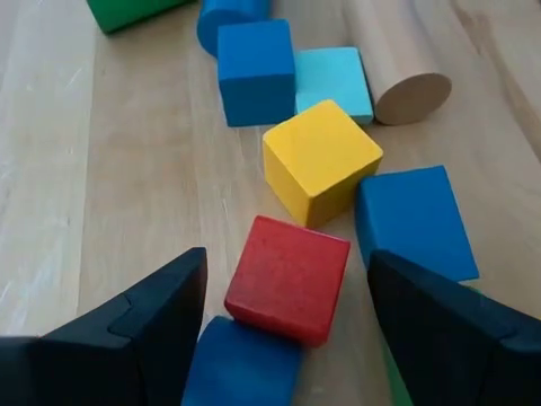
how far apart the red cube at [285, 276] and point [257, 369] 2.7 cm.
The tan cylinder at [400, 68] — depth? 14.0 cm.
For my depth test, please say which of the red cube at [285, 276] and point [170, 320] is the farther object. The red cube at [285, 276].
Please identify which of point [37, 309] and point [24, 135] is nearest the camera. Point [37, 309].
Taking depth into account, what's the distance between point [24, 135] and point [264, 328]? 14.4 cm.
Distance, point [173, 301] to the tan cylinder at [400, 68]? 11.9 cm.
